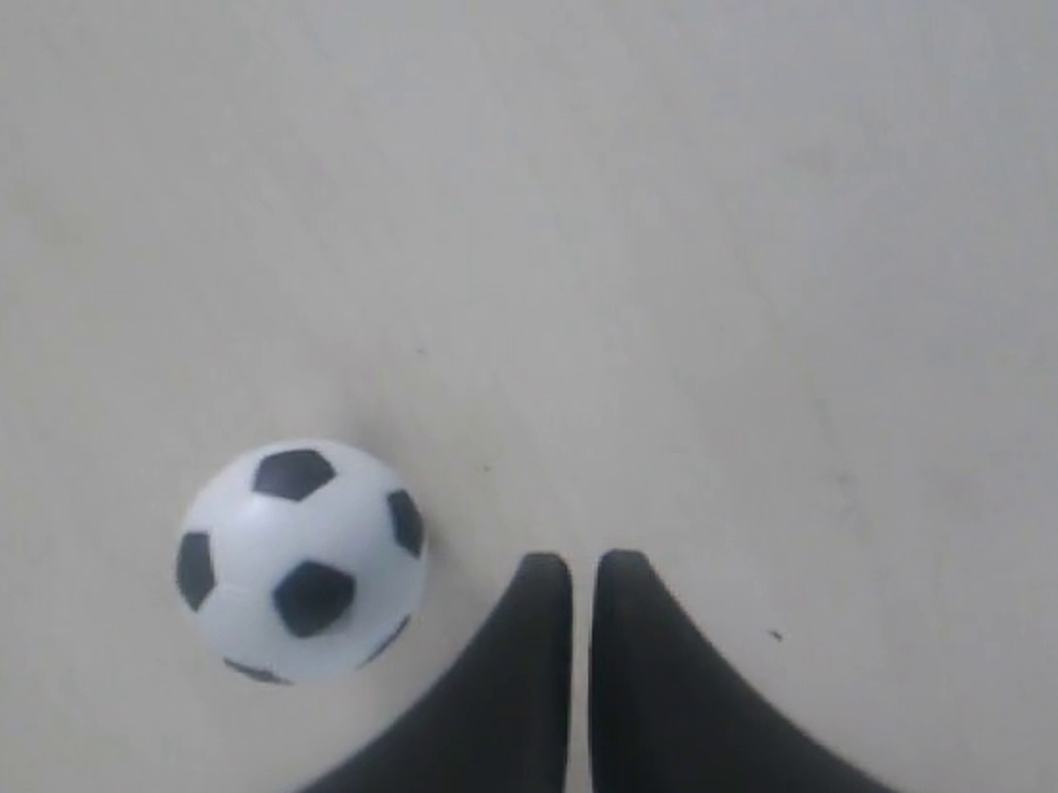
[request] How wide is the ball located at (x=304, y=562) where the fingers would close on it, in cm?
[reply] ~3.2 cm
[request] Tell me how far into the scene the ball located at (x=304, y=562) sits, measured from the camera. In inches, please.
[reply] ~4.7 in
